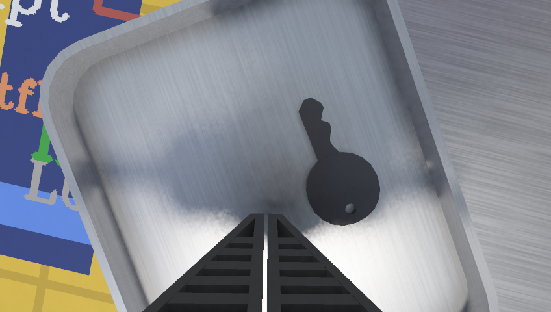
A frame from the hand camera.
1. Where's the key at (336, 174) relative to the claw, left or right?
My answer: right.
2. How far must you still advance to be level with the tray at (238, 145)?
The tray at (238, 145) is 1.1 inches ahead.
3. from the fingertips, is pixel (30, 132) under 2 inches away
Nope
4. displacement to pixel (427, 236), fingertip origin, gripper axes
2.3 inches right, 0.6 inches down and 0.6 inches forward in the gripper frame.
